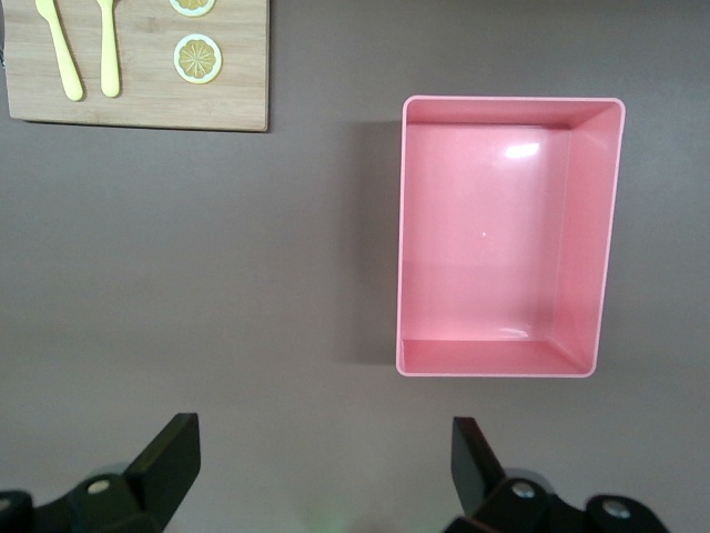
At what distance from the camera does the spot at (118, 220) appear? 586 mm
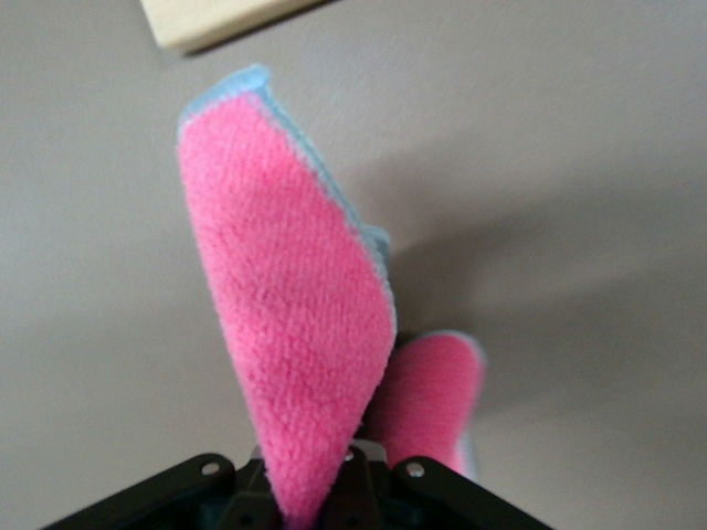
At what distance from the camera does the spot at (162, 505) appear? 96 mm
